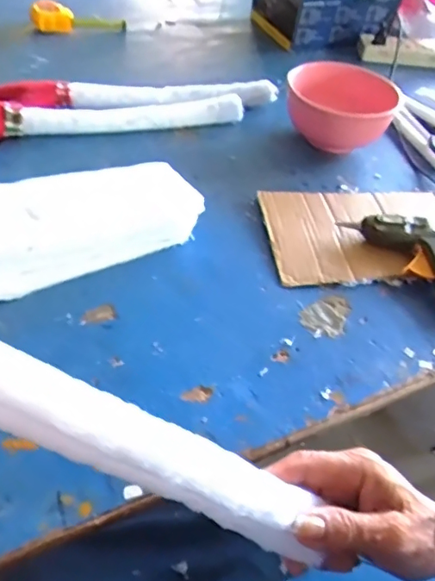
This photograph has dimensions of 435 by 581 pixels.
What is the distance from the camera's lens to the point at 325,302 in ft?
1.69

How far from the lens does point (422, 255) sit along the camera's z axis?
53.9 cm

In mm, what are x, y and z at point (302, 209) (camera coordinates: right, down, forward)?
(97, -92, 601)

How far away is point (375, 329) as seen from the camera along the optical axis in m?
0.50

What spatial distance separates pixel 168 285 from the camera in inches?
20.33

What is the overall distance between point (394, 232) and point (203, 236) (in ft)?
0.66

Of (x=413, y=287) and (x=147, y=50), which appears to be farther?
(x=147, y=50)

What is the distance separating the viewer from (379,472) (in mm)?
305

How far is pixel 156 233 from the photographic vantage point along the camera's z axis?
21.17 inches

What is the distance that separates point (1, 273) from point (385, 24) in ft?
2.68

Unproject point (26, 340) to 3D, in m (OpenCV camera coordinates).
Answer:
(-0.161, 0.042, 0.446)

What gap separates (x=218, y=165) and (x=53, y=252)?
27.1cm

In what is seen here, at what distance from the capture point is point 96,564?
1.715 feet

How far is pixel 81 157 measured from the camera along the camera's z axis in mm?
638

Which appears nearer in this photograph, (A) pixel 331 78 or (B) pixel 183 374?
(B) pixel 183 374

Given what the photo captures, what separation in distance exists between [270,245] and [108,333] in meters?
0.20

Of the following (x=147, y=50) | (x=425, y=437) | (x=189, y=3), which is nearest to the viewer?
(x=147, y=50)

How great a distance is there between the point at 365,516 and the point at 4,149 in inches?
22.28

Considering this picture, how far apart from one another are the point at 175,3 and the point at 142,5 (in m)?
0.07

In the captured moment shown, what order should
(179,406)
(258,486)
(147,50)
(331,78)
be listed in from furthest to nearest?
(147,50)
(331,78)
(179,406)
(258,486)

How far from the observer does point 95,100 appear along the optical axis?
2.314 ft

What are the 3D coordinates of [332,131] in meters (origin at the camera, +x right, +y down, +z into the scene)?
(0.145, -0.202, 0.668)

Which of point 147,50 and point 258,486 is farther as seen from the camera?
point 147,50
